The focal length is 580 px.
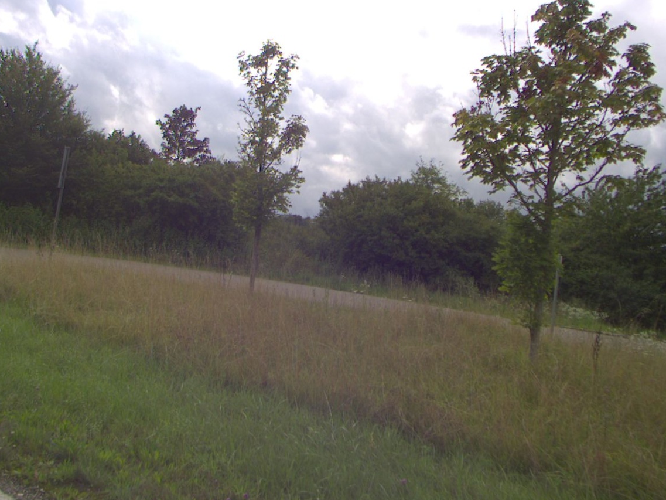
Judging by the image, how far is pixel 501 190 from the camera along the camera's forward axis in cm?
841

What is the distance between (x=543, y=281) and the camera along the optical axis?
836 centimetres

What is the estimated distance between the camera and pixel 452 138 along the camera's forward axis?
28.6ft

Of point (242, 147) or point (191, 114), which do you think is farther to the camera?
point (191, 114)

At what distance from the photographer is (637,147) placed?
7.93 meters

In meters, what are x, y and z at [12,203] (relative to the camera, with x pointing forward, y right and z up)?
(23.96, -13.90, 1.93)

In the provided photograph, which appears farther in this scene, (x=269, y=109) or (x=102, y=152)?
(x=102, y=152)

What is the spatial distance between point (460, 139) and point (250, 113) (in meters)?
5.51

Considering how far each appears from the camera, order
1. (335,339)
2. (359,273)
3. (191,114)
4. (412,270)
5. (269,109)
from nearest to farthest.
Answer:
(335,339)
(269,109)
(359,273)
(412,270)
(191,114)

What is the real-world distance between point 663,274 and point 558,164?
24231 mm

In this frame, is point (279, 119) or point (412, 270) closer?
point (279, 119)

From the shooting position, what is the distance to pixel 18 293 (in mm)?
8523

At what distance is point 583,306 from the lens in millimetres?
24322

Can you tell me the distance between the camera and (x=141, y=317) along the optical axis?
7.63m

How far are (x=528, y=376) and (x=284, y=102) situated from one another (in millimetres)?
8130

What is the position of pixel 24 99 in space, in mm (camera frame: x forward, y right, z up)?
(22486, -12555, 5905)

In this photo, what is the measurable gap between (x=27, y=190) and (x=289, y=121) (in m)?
17.7

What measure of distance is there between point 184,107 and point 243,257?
13.3 m

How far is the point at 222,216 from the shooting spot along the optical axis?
2529 cm

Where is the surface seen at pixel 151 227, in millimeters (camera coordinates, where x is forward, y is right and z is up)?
(25092, -8091, 980)

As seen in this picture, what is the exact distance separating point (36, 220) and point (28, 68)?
624cm

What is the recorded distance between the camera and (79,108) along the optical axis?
87.4ft

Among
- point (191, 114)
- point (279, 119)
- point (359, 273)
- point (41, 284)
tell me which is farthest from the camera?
point (191, 114)
